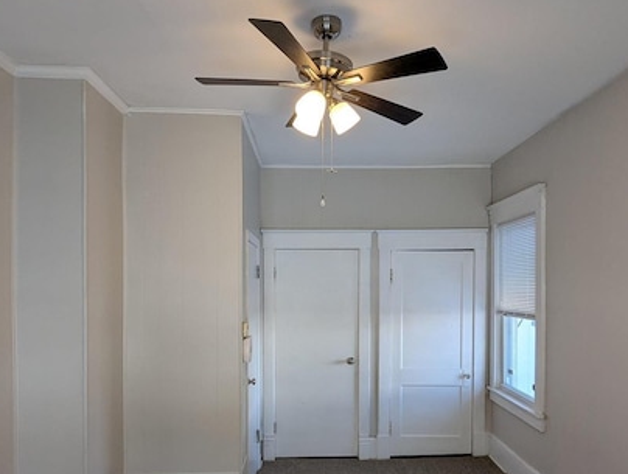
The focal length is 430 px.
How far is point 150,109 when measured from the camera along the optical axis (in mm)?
2742

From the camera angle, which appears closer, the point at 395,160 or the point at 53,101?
the point at 53,101

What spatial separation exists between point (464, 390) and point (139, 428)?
105 inches

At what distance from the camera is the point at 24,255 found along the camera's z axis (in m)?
2.19

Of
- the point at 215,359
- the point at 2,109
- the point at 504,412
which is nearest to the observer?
the point at 2,109

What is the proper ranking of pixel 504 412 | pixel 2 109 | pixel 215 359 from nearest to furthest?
1. pixel 2 109
2. pixel 215 359
3. pixel 504 412

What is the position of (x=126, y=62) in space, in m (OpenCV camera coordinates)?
(-0.90, -0.83, 2.22)

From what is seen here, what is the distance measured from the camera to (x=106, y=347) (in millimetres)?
2391

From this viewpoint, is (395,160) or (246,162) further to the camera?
(395,160)

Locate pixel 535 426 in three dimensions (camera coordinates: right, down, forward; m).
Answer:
(1.53, 1.31, 2.84)

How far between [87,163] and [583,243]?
2759 millimetres

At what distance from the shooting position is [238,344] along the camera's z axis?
263cm

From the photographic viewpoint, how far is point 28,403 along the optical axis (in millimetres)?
2116

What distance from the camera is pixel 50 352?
215 cm

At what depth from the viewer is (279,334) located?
148 inches

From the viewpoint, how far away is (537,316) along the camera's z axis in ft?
9.65

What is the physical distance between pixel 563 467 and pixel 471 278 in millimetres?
1670

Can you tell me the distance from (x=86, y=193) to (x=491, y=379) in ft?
11.1

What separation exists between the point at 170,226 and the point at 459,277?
248 cm

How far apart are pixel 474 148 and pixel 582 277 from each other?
4.60ft

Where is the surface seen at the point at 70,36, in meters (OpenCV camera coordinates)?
(-1.05, -0.85, 2.01)

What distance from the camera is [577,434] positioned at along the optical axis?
2.40m

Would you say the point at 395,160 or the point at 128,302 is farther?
the point at 395,160
